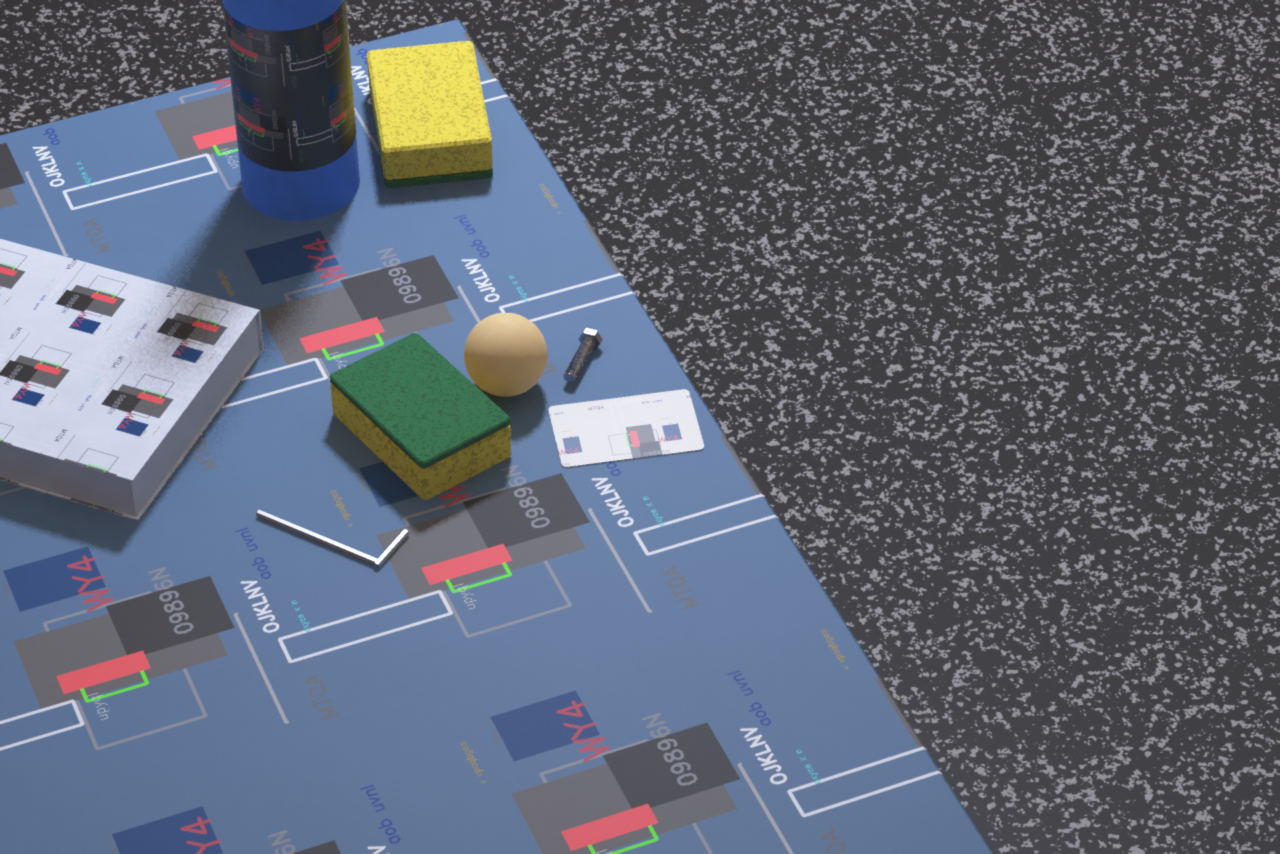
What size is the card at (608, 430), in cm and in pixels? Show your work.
Actual size ≈ 8.5 cm
Endpoints: (555, 437), (696, 419)
Apparent size = √((696 − 555)² + (437 − 419)²) = 142 px
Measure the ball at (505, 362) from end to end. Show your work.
Actual size ≈ 5.0 cm
Endpoints: (505, 313), (505, 396)
Apparent size = 396 − 313 = 83 px
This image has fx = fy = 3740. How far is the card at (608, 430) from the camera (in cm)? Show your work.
Depth = focal length × actual size ÷ apparent size = 3740 × 8.5 ÷ 142 = 223.9 cm
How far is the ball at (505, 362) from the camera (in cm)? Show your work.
Depth = focal length × actual size ÷ apparent size = 3740 × 5.0 ÷ 83 = 225.3 cm
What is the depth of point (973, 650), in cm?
298.6
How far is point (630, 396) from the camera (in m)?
2.257
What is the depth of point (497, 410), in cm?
220.3
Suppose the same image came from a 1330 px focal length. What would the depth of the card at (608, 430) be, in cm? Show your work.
Depth = focal length × actual size ÷ apparent size = 1330 × 8.5 ÷ 142 = 79.6 cm
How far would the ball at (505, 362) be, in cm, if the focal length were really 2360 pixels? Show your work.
Depth = focal length × actual size ÷ apparent size = 2360 × 5.0 ÷ 83 = 142.2 cm
